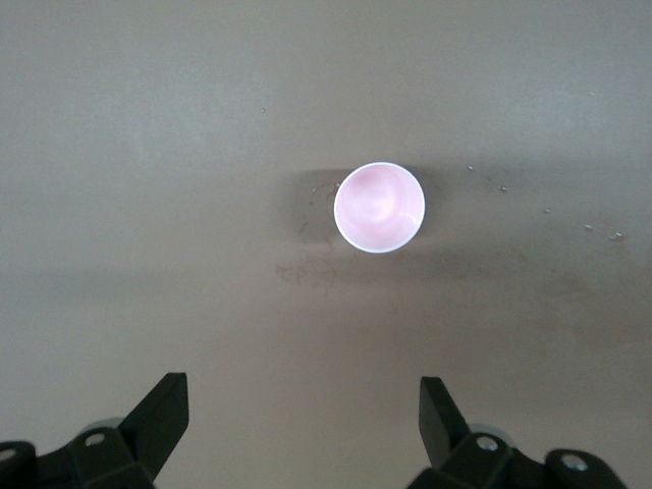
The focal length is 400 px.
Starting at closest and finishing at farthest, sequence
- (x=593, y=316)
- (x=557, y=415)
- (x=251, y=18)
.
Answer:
(x=251, y=18) < (x=593, y=316) < (x=557, y=415)

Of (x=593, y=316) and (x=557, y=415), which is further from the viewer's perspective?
(x=557, y=415)

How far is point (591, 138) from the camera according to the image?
404 mm

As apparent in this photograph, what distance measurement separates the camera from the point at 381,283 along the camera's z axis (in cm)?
43.9

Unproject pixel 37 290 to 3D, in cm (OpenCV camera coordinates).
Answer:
(-32.1, 4.6, 43.0)

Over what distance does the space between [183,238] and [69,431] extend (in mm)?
288

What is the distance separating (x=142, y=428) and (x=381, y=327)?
0.357 meters

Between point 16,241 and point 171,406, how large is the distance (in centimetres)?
39.7

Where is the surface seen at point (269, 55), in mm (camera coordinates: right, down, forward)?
(-57, -186, 377)

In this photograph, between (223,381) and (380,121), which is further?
(223,381)

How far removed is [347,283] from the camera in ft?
1.436

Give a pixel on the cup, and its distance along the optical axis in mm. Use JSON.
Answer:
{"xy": [379, 207], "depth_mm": 385}

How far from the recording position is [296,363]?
46.1 cm

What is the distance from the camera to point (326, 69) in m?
0.382

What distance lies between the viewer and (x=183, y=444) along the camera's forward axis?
48.5 centimetres

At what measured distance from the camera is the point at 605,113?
15.66 inches

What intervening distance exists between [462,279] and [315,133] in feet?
0.738

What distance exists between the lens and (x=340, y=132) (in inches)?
15.64
